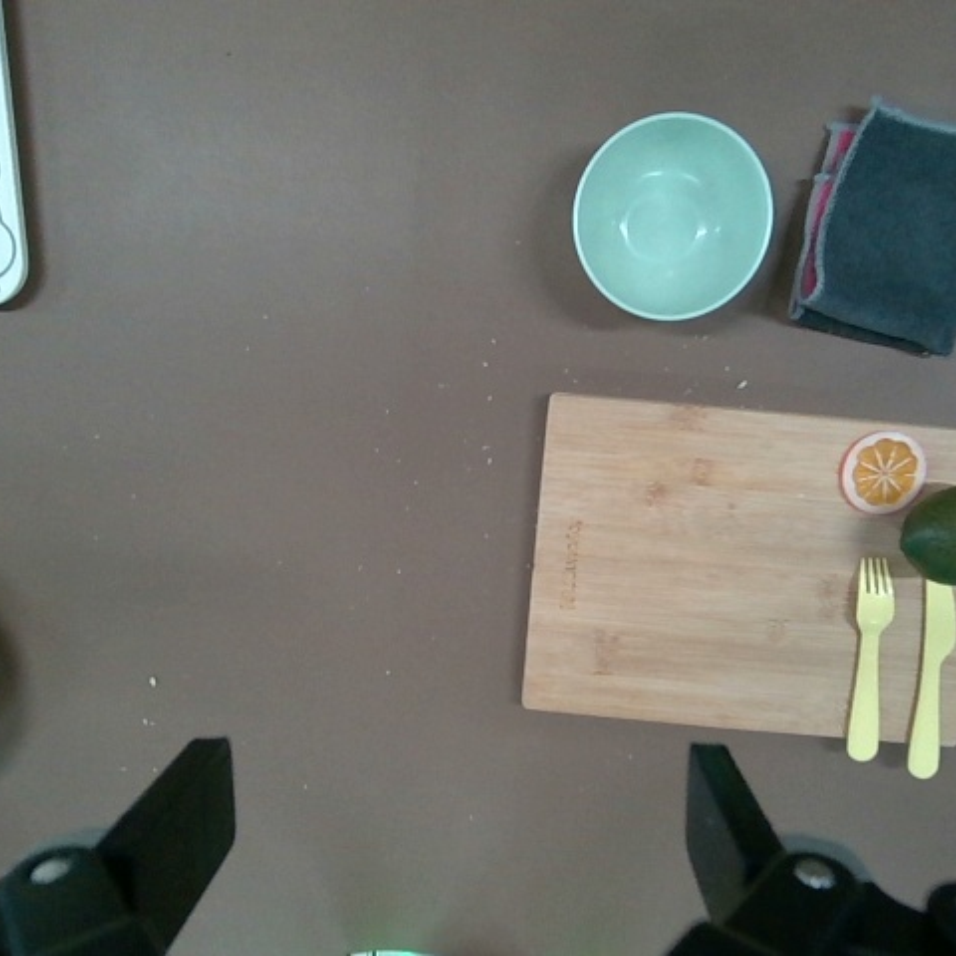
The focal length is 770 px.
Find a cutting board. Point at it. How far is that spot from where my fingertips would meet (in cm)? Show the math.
Where the fingertips would meet: pixel (467, 761), depth ≈ 16.4 cm
Cutting board: pixel (702, 542), depth ≈ 54.2 cm
Forward = object depth - fingertip depth = 54.2 - 16.4 = 37.8 cm
Right of the fingertips ≈ 14.0 cm
Down from the fingertips ≈ -1.7 cm
Straight-line distance = sqrt(forward^2 + right^2 + down^2) = sqrt(37.8^2 + 14.0^2 + (-1.7)^2) = 40.3 cm
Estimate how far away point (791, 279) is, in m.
0.51
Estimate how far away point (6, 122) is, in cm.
51.2
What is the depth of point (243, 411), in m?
0.55
